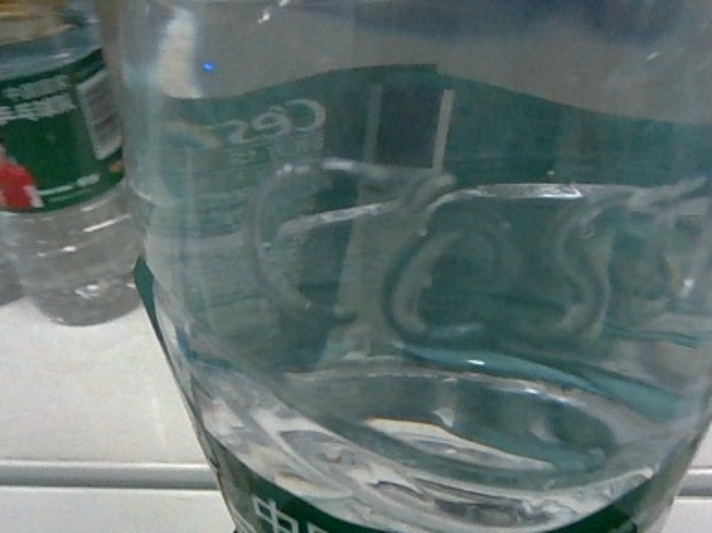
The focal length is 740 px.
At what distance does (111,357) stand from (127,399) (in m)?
0.03

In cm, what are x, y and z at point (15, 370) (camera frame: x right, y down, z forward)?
(-14.6, 4.5, 31.1)

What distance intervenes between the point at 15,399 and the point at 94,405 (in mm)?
35

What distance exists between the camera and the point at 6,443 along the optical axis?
275 millimetres

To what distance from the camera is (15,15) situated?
0.852 feet

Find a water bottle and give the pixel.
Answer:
[462,318]

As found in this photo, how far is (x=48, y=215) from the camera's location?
295 mm

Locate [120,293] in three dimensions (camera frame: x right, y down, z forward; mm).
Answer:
(-107, 12, 331)

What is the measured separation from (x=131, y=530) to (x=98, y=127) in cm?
15.6

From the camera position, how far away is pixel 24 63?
10.45 inches

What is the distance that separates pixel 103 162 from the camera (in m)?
0.30

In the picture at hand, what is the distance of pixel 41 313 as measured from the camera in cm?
34.4

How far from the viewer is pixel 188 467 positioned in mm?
261

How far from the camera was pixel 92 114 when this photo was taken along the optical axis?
288 millimetres

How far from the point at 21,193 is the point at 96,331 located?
0.236ft
